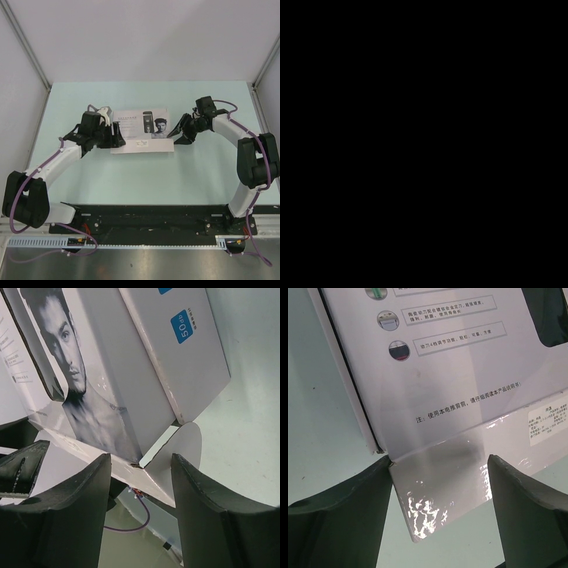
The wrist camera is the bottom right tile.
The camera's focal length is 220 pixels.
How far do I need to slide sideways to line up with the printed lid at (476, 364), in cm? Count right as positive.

+2.5

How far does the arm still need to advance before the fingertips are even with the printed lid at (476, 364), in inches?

1.9

